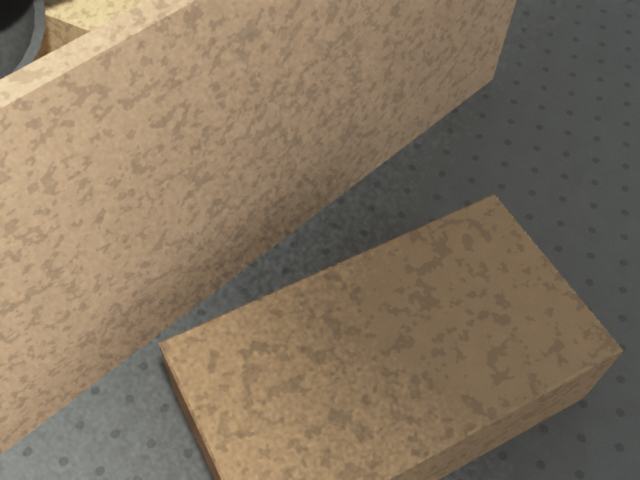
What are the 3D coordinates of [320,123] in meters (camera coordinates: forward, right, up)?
(0.242, 0.000, 0.038)

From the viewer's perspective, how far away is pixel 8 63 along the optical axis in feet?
0.758

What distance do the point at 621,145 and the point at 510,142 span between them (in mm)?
46

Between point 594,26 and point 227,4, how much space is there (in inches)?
9.15

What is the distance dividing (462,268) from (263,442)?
80 mm

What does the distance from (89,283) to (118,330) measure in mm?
31

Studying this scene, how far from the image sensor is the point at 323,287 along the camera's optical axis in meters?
0.222

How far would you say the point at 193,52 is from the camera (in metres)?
0.177

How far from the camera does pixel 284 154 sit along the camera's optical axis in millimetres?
238

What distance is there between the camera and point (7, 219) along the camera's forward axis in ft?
0.549

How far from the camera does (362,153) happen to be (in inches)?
10.98

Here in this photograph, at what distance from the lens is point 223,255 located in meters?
0.251

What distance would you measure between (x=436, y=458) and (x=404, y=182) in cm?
12.2

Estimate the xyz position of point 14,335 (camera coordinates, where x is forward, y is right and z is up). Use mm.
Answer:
(196, -80, -25)

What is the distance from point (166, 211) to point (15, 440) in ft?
0.288

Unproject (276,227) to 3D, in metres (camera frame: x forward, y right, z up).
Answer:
(0.266, -0.015, 0.004)

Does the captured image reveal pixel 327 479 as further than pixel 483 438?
No

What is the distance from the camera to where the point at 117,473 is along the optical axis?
227 millimetres

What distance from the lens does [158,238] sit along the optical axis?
0.216 m

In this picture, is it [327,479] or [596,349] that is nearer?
[327,479]
